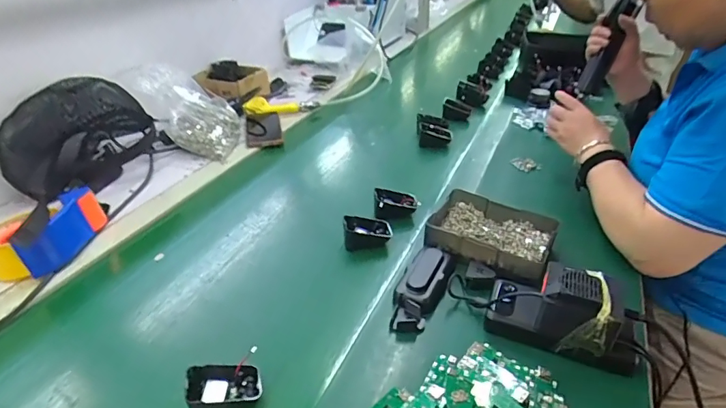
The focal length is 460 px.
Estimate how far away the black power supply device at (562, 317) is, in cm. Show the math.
Endpoints: (486, 312), (638, 361)
Real size ≈ 17.2 cm
Size in pixels = √((638 - 486)² + (361 - 312)²) = 160 px
Distance from the camera = focal length · real size / size in pixels = 460 · 17.2 / 160 = 49.5 cm
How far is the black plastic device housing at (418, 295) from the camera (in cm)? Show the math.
Endpoints: (442, 250), (395, 332)
Real size ≈ 11.7 cm
Size in pixels = √((442 - 395)² + (332 - 250)²) = 95 px
Distance from the camera = focal length · real size / size in pixels = 460 · 11.7 / 95 = 56.7 cm
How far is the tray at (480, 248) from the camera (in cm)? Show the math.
Endpoints: (427, 220), (549, 258)
Real size ≈ 17.9 cm
Size in pixels = √((549 - 427)² + (258 - 220)²) = 128 px
Distance from the camera = focal length · real size / size in pixels = 460 · 17.9 / 128 = 64.3 cm
